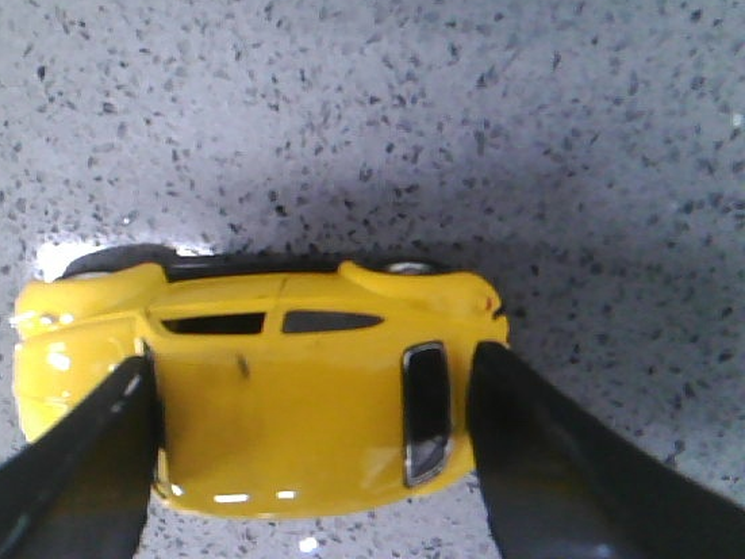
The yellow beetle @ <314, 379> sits 1 centimeter from the gripper's fingertips.
